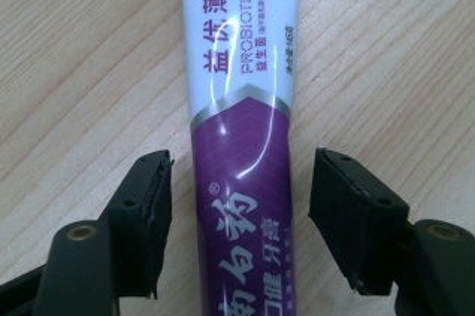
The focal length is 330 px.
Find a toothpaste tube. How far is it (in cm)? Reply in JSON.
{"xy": [238, 9], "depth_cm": 10.6}
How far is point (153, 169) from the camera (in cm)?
8.5
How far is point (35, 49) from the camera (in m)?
0.13
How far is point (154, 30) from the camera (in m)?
0.12
